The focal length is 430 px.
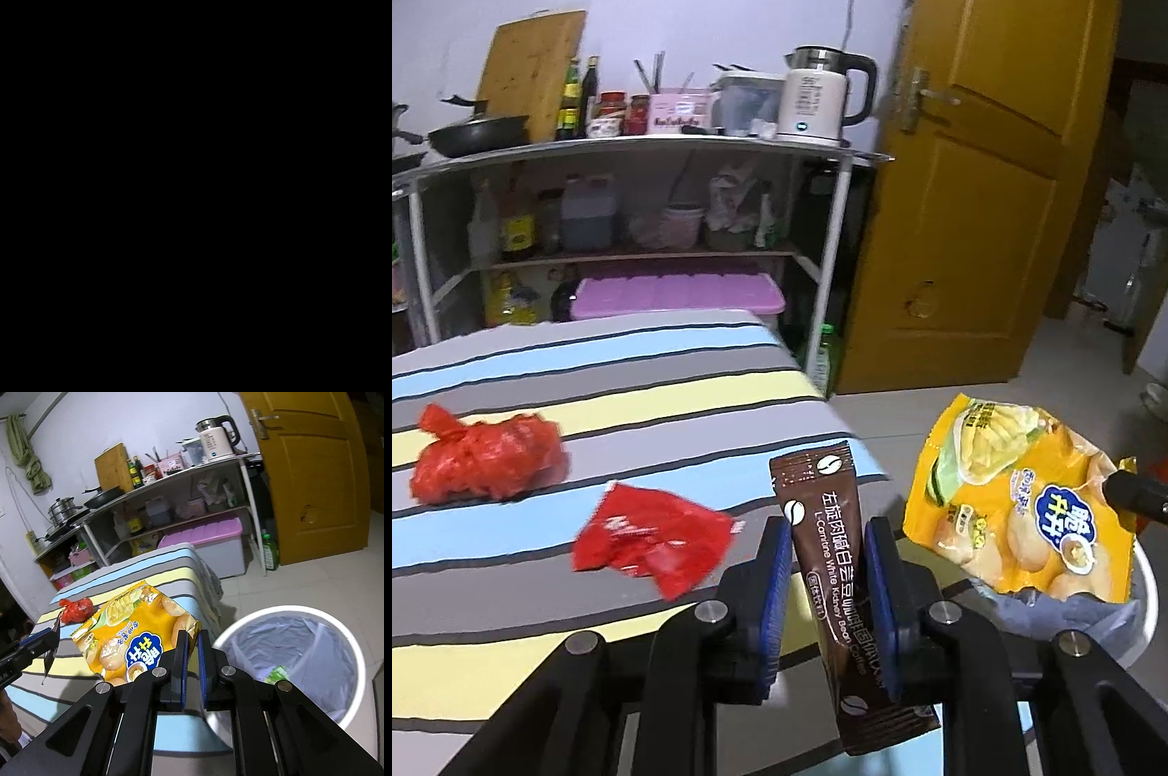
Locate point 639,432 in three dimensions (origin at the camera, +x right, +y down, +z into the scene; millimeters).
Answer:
(-109, 32, 317)

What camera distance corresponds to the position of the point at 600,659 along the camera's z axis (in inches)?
2.43

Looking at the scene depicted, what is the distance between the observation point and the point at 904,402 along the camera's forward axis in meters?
1.34

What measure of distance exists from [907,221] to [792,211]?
1.260 ft

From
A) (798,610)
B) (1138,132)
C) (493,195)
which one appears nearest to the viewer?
(798,610)

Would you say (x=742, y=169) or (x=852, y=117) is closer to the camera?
(x=852, y=117)

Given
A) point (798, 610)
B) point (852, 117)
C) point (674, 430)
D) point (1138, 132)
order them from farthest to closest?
point (1138, 132) → point (852, 117) → point (674, 430) → point (798, 610)

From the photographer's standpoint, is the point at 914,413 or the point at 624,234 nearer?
the point at 624,234

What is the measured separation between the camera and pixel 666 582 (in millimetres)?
208

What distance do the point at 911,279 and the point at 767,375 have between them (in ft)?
2.96

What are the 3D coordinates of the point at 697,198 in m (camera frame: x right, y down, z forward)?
(-0.265, -0.588, 1.232)

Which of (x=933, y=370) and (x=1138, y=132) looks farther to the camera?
(x=1138, y=132)

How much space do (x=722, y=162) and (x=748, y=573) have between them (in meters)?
1.11

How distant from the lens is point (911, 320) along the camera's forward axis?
1242 millimetres

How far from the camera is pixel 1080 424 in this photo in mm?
1382

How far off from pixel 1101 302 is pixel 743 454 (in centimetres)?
346.1

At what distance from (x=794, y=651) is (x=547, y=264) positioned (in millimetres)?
1267

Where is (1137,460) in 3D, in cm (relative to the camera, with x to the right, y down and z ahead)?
(136.9, 26.1, 121.5)

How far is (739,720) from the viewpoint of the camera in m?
0.15

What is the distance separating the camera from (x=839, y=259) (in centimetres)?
123.6

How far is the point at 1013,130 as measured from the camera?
0.94 m

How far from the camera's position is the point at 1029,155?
39.63 inches

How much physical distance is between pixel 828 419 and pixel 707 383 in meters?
0.11
